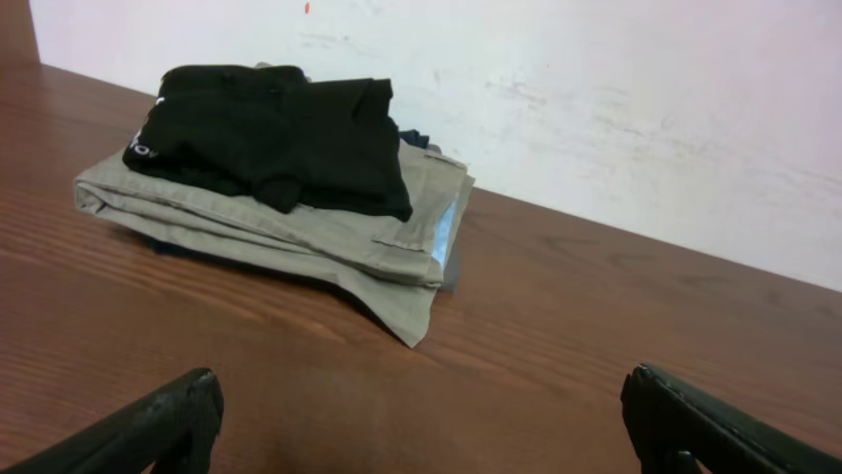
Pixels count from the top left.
1. Would you say the black garment @ (255, 132) is less than 60 cm from the gripper's fingertips? (Y/N)
Y
